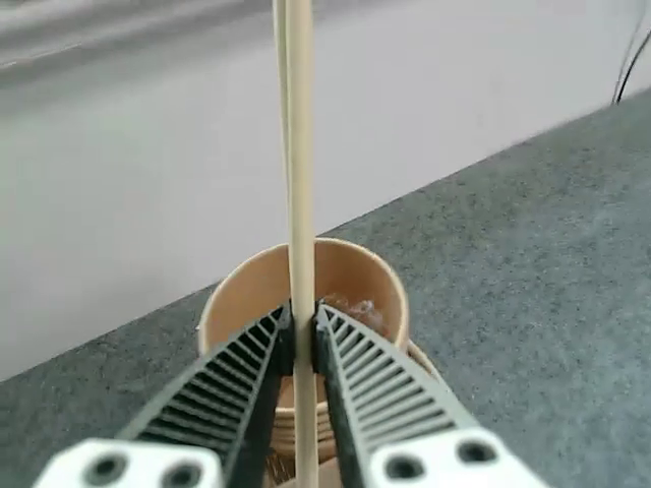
Find the distance between point (622,324) and point (357,49).
1. 299 mm 2. 185 mm 3. 114 mm
=> 1
distance from point (575,320) to point (634,65)?
1. 392 mm 2. 172 mm 3. 260 mm
=> 1
Report the point-to-point distance between point (418,72) and point (438,112).
1. 77 mm 2. 36 mm 3. 112 mm 4. 53 mm
=> 4
Camera-to-point (418,72) range?
1. 124 mm 2. 231 mm 3. 430 mm
=> 3
